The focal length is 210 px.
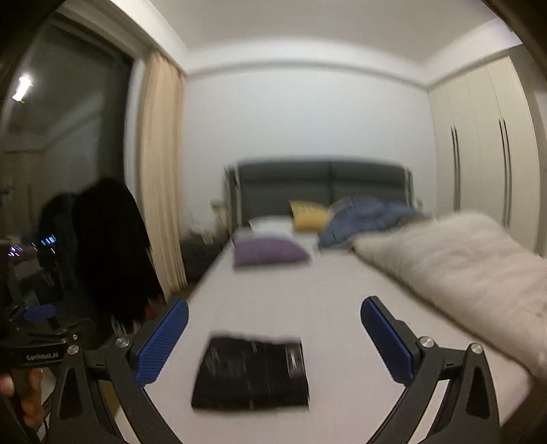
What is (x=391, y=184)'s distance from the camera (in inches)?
80.68

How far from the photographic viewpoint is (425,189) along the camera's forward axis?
210.5 cm

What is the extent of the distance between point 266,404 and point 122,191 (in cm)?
119.8

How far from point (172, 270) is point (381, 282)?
1.736m

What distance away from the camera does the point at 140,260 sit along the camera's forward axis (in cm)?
107.2

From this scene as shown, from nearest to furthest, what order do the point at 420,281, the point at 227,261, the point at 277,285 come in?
the point at 420,281, the point at 277,285, the point at 227,261

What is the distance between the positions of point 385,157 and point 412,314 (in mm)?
2012

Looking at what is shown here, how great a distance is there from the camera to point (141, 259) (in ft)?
3.517

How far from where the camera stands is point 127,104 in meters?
1.193

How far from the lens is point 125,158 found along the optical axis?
127.0 centimetres

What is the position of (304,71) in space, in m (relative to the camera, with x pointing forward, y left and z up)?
(1.772, -0.383, 1.742)

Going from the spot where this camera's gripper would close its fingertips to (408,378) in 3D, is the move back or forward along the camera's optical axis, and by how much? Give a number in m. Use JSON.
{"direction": "back", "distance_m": 0.073}

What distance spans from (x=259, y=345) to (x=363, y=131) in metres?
2.265

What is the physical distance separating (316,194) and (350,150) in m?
0.623

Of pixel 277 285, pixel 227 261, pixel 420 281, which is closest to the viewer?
pixel 420 281

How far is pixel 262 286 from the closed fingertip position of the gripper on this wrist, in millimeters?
765

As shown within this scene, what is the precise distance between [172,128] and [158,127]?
26.5 centimetres

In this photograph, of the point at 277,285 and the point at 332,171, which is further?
the point at 332,171

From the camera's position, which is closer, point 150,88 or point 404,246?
point 404,246

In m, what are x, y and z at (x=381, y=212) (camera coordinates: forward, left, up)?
(1.236, -0.731, 0.127)

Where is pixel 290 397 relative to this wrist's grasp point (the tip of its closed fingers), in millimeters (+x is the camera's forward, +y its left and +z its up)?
(200, -41, -300)

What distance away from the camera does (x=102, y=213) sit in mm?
855

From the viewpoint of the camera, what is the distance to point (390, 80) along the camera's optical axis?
5.802 ft

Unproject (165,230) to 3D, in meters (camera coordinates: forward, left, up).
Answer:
(1.713, 0.926, 0.015)

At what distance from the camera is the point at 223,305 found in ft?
2.363

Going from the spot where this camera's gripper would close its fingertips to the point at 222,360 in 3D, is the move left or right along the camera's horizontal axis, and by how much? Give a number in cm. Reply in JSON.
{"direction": "left", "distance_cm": 11.0}

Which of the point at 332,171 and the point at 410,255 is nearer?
the point at 410,255
